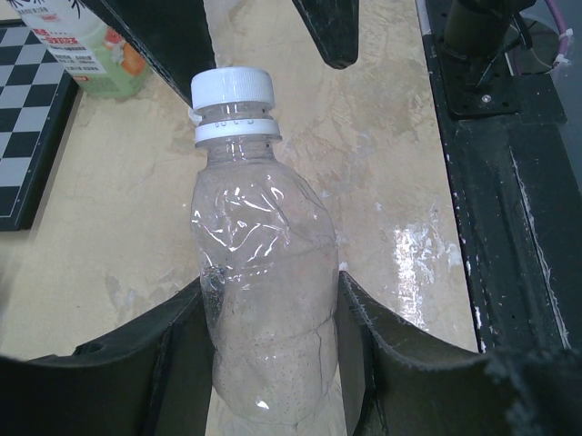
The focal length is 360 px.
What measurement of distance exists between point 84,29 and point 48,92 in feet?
0.401

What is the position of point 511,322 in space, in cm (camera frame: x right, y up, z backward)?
(17.7, -8.4, -28.8)

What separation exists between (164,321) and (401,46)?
0.441m

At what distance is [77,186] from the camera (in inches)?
15.34

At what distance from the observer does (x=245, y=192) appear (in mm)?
113

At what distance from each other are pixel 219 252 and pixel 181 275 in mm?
247

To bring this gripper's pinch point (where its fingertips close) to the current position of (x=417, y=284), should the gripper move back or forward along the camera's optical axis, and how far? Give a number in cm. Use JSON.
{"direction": "forward", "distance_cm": 16.4}

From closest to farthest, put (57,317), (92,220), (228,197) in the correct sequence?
(228,197)
(57,317)
(92,220)

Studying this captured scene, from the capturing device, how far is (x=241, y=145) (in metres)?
0.119

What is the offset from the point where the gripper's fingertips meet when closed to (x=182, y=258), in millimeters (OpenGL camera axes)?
(-103, -12, -195)

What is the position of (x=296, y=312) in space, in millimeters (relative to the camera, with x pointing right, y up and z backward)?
(0, -28, -110)

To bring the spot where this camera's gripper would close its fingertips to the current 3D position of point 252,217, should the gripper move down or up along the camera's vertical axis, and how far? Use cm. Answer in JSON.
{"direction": "up", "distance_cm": 2.5}

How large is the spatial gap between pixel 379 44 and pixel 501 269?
0.979ft

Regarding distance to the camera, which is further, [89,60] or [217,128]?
[89,60]

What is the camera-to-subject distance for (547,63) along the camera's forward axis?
1.268ft

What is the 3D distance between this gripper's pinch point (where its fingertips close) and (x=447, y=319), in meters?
0.211

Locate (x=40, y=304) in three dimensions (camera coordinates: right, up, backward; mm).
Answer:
(-248, -81, -338)

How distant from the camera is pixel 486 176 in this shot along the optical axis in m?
0.343

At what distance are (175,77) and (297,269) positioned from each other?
0.089 meters

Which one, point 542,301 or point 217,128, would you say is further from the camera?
point 542,301

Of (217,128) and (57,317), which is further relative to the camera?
(57,317)

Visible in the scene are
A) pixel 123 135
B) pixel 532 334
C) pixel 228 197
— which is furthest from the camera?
pixel 123 135

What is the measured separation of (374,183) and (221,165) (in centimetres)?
26.0

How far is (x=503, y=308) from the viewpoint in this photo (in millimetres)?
294

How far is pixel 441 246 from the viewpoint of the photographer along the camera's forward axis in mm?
324

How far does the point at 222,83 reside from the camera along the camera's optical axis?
0.116m

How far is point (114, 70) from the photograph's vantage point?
1.294 ft
